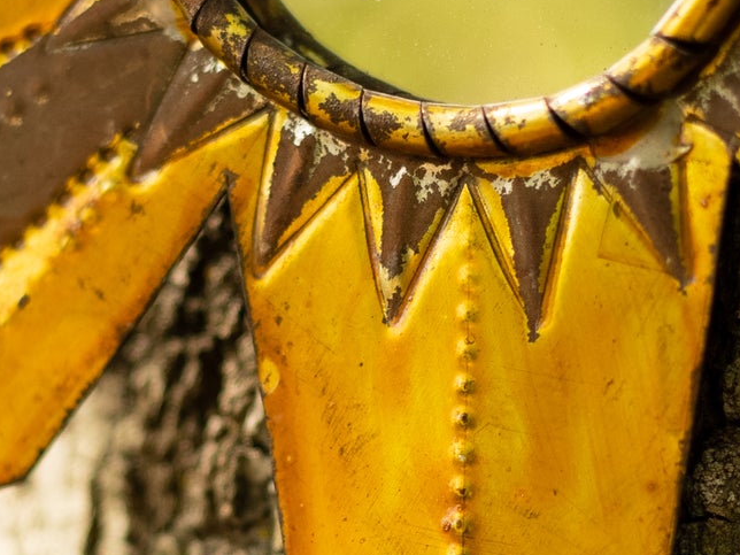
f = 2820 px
[INFO] sensor-to-triangular spike located at [533, 231] distance: 39.2 cm
[INFO] depth reading for the surface at [362, 440]: 40.6 cm
[INFO] the surface at [540, 135] distance from viewpoint: 38.6 cm
[INFO] distance from the triangular spike located at [533, 231] to the surface at [473, 294]: 1.3 cm
[INFO] the surface at [473, 294] depth from viewpoint: 39.7 cm
[INFO] spatial distance the surface at [517, 437] to the surface at [540, 135]: 4.3 cm
[INFO] distance camera to the surface at [517, 437]: 39.6 cm
